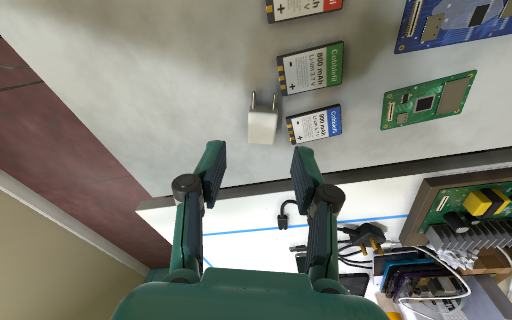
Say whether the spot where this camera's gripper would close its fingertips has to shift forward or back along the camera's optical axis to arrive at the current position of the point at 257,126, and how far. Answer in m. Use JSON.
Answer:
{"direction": "forward", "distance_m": 0.048}

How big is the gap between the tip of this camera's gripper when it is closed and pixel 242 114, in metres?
0.08

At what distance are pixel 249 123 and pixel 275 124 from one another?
0.03 metres

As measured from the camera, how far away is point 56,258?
162.2 cm

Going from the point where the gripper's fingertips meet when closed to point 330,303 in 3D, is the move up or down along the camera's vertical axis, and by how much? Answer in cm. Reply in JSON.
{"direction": "down", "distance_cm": 3.1}

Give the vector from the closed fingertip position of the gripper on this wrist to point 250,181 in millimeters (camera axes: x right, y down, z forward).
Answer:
(-9, 24, 125)

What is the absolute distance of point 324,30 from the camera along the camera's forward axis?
0.485ft

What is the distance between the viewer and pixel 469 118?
0.619 ft

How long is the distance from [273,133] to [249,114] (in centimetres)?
3.0

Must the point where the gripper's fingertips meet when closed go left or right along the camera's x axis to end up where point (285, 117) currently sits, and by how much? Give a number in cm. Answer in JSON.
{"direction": "right", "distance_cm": 2.8}

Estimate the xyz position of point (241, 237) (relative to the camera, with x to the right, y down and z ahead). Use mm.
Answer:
(-27, 145, 362)

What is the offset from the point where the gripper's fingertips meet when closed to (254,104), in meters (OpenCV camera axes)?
(-0.003, -0.056, 0.042)

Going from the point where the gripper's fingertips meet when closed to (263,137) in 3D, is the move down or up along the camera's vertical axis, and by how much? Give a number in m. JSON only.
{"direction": "up", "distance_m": 0.027}

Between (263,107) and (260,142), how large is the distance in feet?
0.11

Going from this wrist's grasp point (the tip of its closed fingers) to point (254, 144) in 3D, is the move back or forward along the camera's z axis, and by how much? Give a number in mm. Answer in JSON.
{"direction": "forward", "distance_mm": 84}

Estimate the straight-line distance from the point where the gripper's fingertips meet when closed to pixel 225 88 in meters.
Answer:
0.09

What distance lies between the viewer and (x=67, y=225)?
1.72 metres

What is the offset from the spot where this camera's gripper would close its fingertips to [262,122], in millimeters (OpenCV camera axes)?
(4, -40, 45)

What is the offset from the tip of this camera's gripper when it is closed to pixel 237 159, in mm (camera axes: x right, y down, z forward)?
(-25, -6, 100)

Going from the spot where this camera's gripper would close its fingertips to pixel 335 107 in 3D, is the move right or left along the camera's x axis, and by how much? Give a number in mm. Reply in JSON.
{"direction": "right", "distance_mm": 73}
